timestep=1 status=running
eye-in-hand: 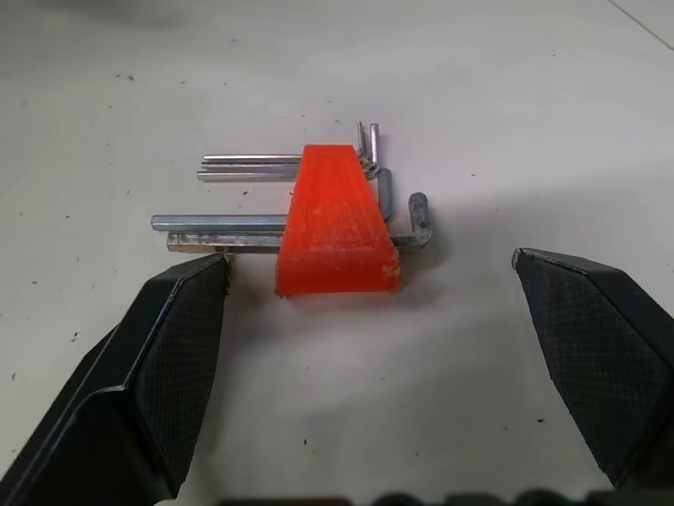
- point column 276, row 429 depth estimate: 3.3 inches.
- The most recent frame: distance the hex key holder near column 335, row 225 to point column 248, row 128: 2.1 inches.
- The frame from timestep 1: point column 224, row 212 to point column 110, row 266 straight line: 1.2 inches.
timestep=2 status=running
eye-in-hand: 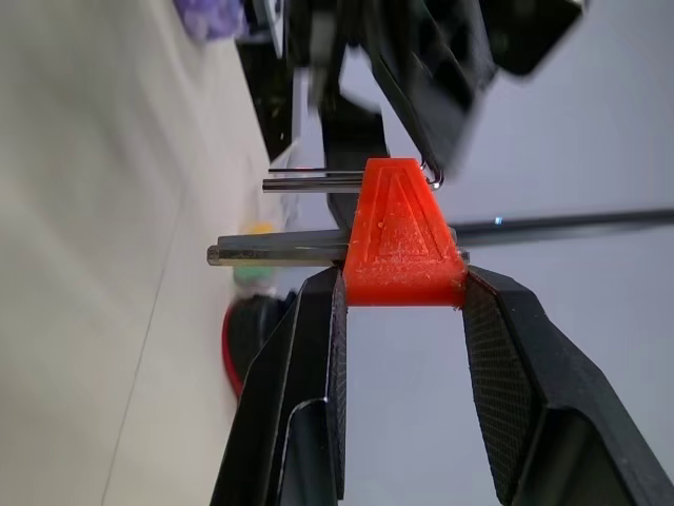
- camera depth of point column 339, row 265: 4.2 inches.
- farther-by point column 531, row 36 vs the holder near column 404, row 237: 1.7 inches.
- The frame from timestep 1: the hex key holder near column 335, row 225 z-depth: 3.8 inches.
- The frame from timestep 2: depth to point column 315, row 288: 3.2 inches.
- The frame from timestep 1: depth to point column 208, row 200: 4.5 inches.
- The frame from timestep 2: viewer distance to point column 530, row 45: 5.9 inches.
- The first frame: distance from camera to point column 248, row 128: 5.1 inches.
